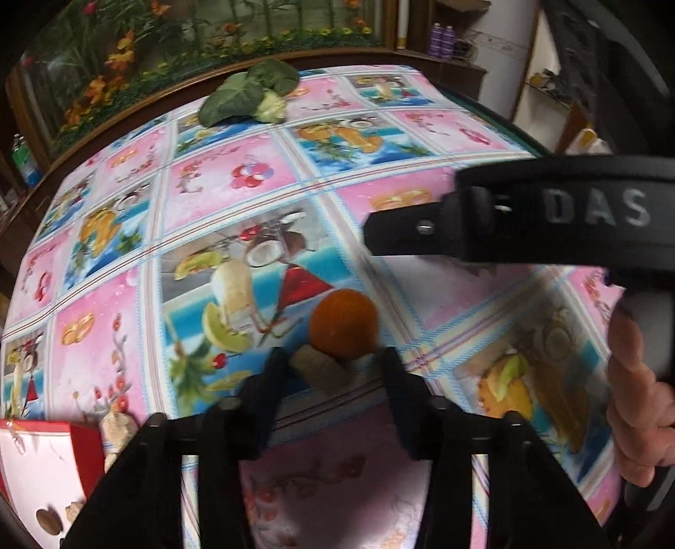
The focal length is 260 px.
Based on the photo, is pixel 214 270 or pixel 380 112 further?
pixel 380 112

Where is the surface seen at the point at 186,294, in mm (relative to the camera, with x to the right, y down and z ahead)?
(-95, 6, 147)

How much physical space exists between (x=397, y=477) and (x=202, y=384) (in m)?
0.108

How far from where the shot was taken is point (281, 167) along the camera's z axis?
0.213 meters

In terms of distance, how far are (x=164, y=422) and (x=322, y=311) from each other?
0.252 ft

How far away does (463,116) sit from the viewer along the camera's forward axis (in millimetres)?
308

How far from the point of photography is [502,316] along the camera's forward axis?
136 mm

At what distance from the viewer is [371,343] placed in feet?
0.352

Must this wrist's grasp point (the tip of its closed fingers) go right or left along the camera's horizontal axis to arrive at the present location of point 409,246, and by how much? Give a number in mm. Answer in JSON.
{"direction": "right", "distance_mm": 28}

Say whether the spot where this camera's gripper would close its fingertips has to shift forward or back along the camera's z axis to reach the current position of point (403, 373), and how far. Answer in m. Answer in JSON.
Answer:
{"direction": "back", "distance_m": 0.033}

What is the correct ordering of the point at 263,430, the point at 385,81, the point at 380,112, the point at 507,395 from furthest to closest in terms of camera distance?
the point at 385,81 → the point at 380,112 → the point at 507,395 → the point at 263,430

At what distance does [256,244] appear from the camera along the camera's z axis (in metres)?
0.165

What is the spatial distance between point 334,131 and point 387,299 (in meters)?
0.212

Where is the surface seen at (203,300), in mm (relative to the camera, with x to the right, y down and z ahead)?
(-81, 9, 145)

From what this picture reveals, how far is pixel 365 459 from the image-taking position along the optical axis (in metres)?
0.100

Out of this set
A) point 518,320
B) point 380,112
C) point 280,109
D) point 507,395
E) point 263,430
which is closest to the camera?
point 263,430

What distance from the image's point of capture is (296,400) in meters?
0.116

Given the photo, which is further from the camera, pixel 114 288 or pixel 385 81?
pixel 385 81

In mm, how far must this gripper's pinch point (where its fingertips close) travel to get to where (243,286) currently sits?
67

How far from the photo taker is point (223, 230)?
17.4 centimetres

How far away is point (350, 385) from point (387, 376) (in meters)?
0.024

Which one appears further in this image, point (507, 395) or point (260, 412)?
point (507, 395)

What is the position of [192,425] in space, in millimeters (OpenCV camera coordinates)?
(-49, 48, 70)

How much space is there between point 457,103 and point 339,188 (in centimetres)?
36.6

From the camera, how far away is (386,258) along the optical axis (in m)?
0.158

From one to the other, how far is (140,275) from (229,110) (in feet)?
0.778

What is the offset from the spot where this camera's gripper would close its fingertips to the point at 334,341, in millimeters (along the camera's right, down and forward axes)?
(0, -12, -26)
